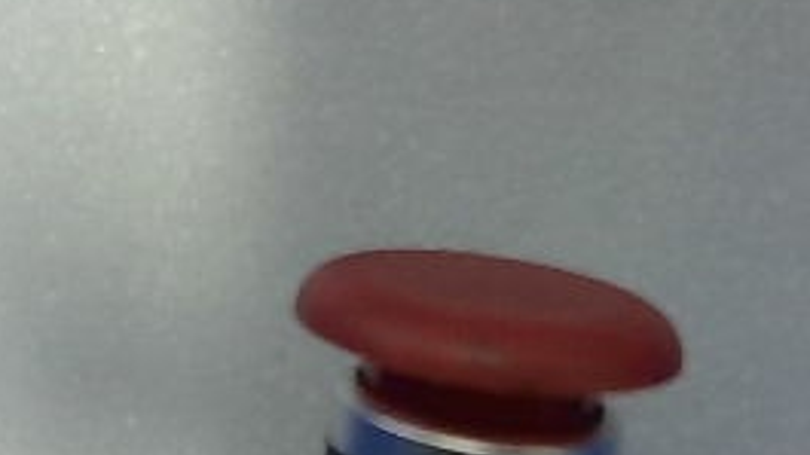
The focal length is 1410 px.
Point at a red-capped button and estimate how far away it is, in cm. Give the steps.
Pixel: (441, 322)
Edges: (306, 324), (673, 331)
Size in the image = √((673 - 306)² + (331 - 324)²) = 367 px
True size ≈ 4.0 cm
Depth = focal length · true size / size in the image = 1410 · 4.0 / 367 = 15.4 cm
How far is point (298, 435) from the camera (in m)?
0.212
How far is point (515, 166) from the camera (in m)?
0.216
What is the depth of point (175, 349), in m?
0.219
